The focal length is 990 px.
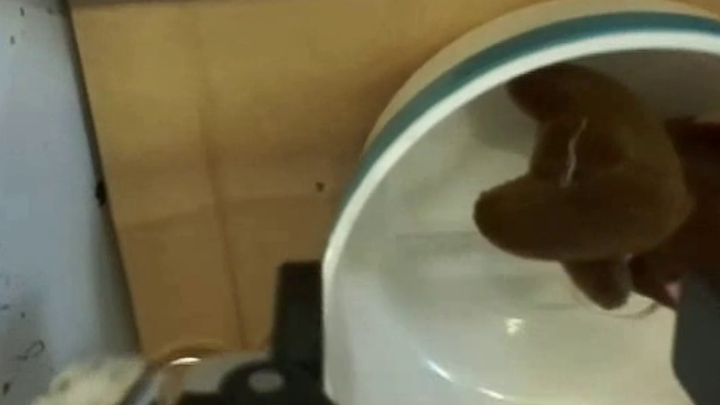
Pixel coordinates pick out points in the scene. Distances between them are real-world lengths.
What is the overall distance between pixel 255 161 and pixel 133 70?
0.039 meters

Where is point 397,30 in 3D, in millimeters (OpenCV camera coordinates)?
(9, -42, 243)

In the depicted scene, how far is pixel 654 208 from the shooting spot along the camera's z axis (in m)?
0.193

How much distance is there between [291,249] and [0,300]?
0.273ft

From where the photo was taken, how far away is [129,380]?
12.0cm

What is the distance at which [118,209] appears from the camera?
266 millimetres

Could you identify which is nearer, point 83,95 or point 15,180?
point 15,180

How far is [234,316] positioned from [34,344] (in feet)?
0.218

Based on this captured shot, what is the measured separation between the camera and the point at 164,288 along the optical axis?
0.901 ft

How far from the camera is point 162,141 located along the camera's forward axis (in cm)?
25.8

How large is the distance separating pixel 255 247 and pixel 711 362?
0.479 ft

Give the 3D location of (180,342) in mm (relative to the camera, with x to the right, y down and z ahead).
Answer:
(-51, 40, 280)

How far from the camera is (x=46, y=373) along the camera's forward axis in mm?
228

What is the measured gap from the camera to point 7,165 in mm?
214

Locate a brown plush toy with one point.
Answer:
(603, 188)

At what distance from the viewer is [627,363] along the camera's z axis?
9.61 inches

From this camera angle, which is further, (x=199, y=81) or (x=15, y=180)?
(x=199, y=81)
